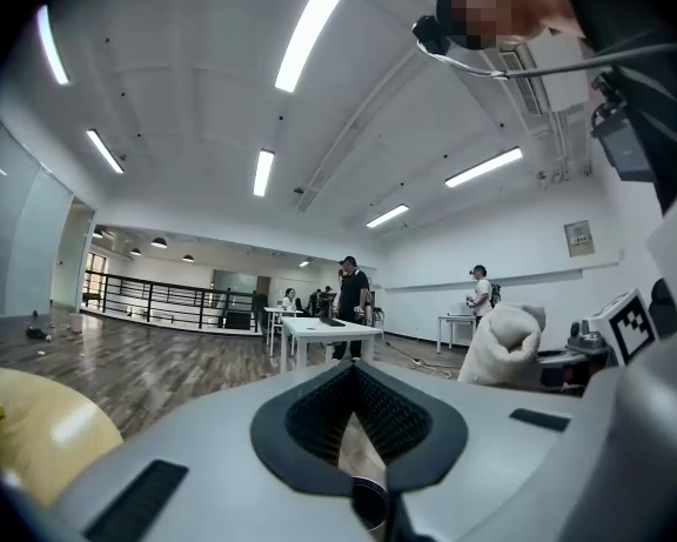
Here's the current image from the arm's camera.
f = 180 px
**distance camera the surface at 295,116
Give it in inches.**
Its depth is about 87.7 inches.

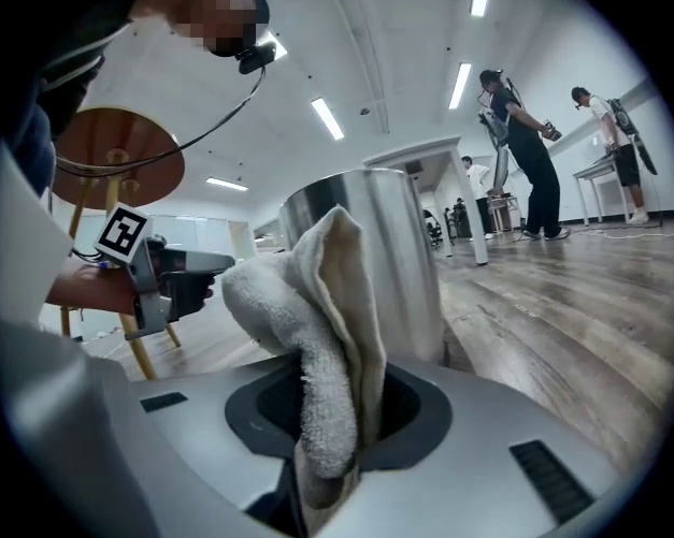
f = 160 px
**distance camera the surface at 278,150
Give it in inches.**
Its depth is about 150.7 inches.

